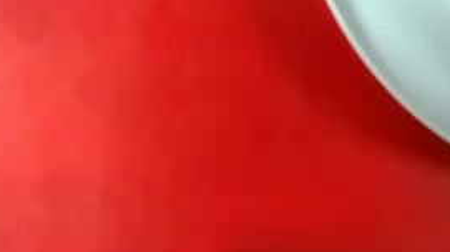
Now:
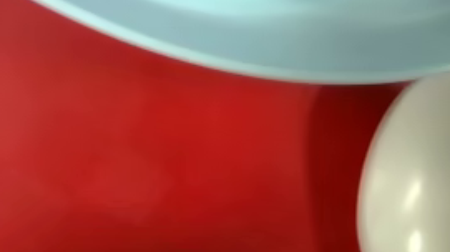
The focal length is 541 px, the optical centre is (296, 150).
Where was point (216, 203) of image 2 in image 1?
[440, 239]
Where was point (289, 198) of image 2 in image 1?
out of view
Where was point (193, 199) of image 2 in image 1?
[428, 233]
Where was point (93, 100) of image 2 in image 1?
[391, 164]
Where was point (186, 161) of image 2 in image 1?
[430, 210]
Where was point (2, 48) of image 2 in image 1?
[354, 128]
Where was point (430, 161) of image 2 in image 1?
out of view
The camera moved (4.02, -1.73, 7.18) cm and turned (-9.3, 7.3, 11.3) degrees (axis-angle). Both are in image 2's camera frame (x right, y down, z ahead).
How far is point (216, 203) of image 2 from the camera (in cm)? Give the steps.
In image 1: (440, 239)
Lens distortion: small
Without the rotation = (440, 239) rotated by (9.3, -7.3, -11.3) degrees = (373, 128)
Parallax in x = 373 - 216 = 157 px
Pixels from centre = 373 - 296 = 77 px
Depth = (focal length · move right - pixels from centre · move ahead) / parallax = (541 · 4.02 - 77 · 7.18) / 157 = (2174.82 - 552.86) / 157 = 1621.96 / 157 = 10.3 cm
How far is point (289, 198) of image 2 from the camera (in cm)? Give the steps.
In image 1: out of view, so can't triangulate
Estimated depth ≈ 10.7 cm
